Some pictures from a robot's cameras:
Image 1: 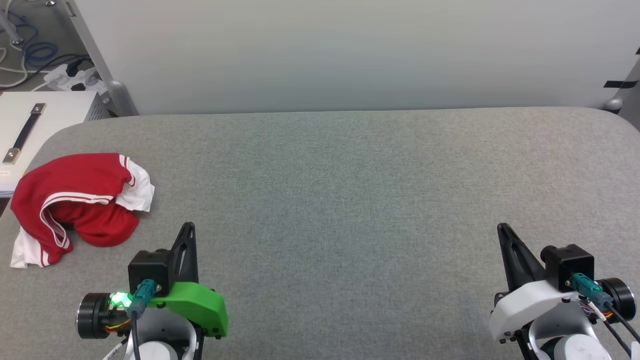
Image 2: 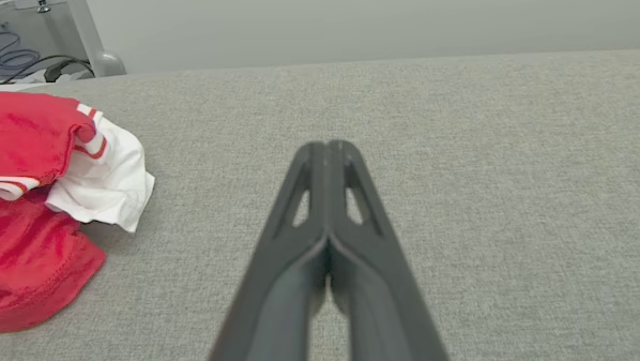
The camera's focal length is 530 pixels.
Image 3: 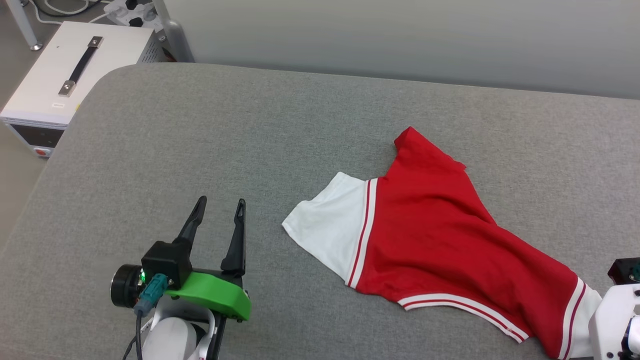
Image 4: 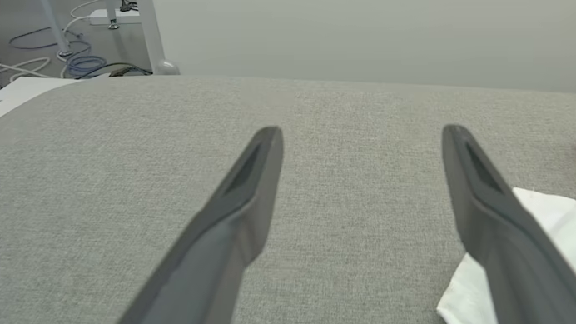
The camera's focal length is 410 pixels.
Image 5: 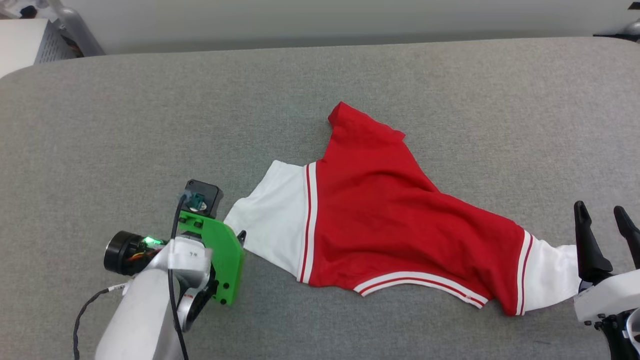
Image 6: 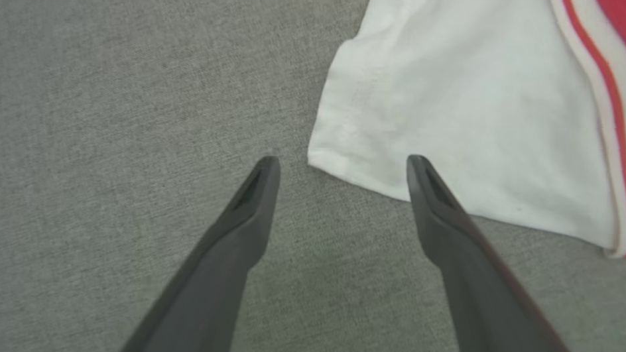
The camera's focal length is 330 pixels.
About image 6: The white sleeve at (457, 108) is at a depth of 4.9 inches.
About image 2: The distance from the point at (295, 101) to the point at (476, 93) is 5.5 inches.
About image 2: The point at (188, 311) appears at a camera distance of 10.6 inches.
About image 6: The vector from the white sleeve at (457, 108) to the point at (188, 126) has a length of 4.4 inches.
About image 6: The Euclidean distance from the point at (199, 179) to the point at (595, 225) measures 6.2 inches.
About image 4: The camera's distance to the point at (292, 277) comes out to 9.5 inches.
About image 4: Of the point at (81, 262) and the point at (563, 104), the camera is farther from the point at (563, 104).
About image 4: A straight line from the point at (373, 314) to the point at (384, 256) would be 1.5 inches long.
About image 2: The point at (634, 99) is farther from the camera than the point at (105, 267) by 3.2 inches.
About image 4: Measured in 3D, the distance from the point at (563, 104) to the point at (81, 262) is 17.3 inches.
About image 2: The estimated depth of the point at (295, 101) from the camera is 15.9 inches.
